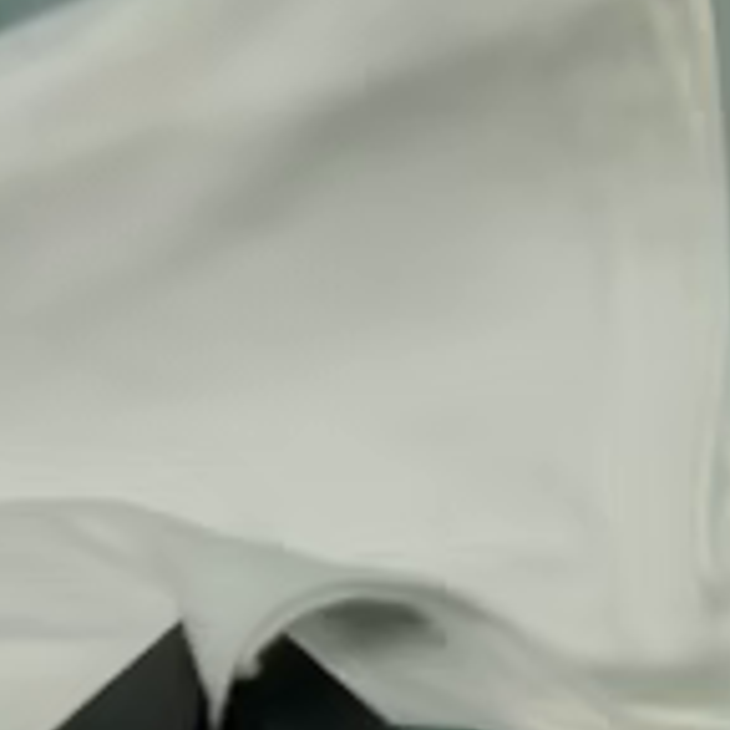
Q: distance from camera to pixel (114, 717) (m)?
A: 0.14
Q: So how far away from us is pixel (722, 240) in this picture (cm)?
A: 23
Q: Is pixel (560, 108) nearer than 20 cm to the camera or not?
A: no
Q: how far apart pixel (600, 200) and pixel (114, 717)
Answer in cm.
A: 15
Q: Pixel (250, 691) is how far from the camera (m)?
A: 0.16
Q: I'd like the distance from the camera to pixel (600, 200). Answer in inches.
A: 10
